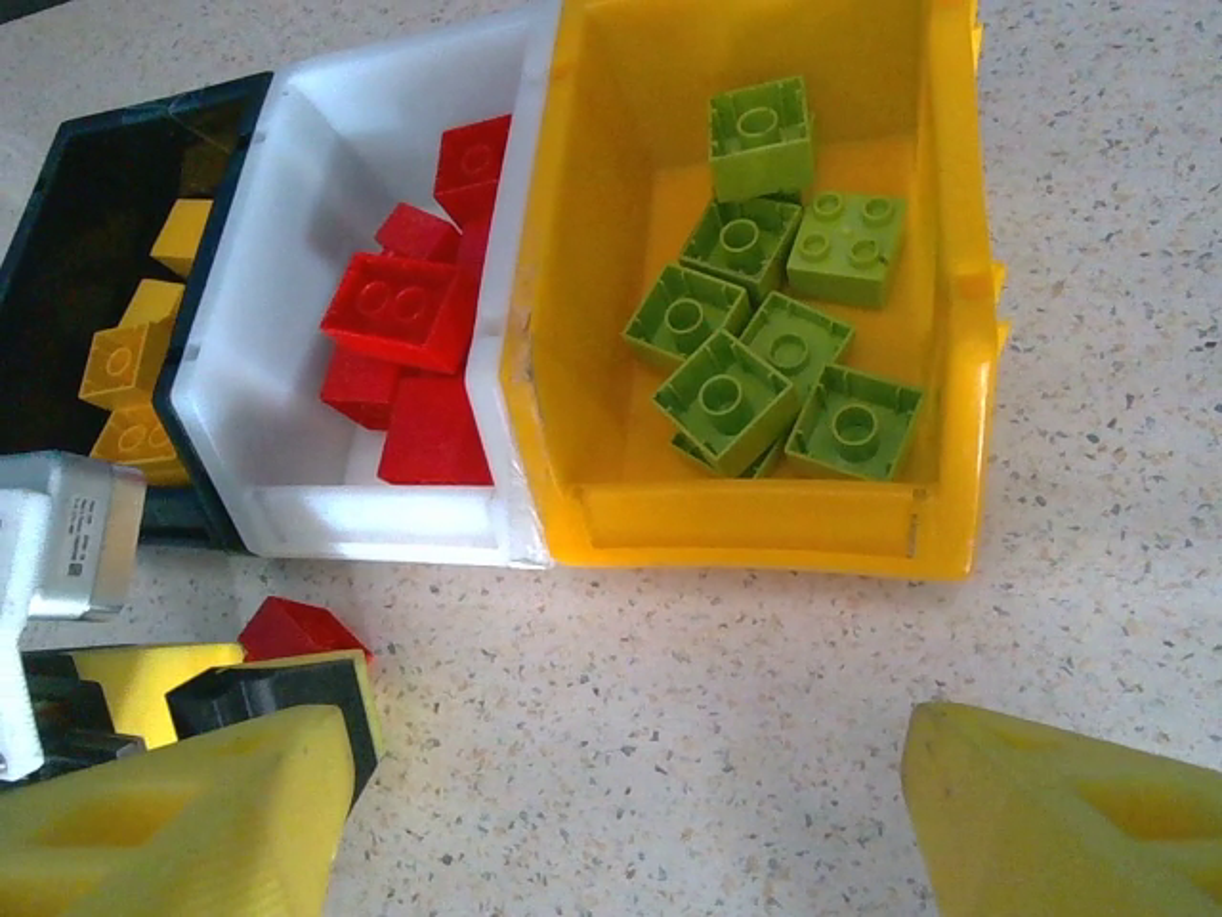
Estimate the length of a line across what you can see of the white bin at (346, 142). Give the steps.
Physical size ≈ 18.5 cm
Opposite edges: (358, 558), (368, 46)
Size in the image = sqrt((368 - 358)^2 + (558 - 46)^2) = 512 px
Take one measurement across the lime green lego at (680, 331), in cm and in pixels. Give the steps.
Physical size ≈ 3.5 cm
Opposite edges: (657, 367), (716, 278)
Size in the image = sqrt((716 - 657)^2 + (367 - 278)^2) = 107 px
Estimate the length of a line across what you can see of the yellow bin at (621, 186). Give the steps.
Physical size ≈ 12.1 cm
Opposite edges: (516, 289), (999, 289)
Size in the image = 999 - 516 = 483 px
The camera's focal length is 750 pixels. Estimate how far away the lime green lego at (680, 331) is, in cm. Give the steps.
Depth = focal length * physical size / size in the image = 750 * 3.5 / 107 = 24.5 cm
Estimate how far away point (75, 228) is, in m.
0.32
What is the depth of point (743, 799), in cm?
21.9
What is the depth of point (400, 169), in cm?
31.8
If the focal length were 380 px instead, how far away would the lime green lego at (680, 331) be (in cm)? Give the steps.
Depth = focal length * physical size / size in the image = 380 * 3.5 / 107 = 12.4 cm
